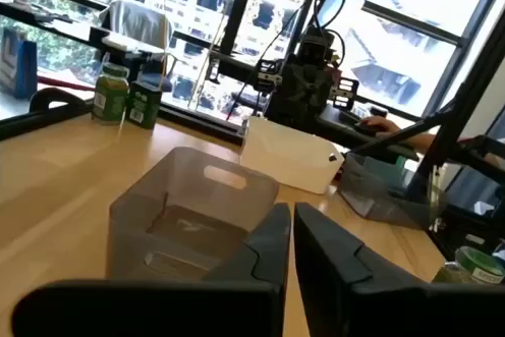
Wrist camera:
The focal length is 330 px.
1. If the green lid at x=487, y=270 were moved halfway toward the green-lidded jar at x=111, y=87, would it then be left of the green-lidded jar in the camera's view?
no
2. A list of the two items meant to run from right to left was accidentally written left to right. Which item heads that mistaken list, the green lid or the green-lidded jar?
the green-lidded jar
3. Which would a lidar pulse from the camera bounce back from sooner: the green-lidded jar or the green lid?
the green lid
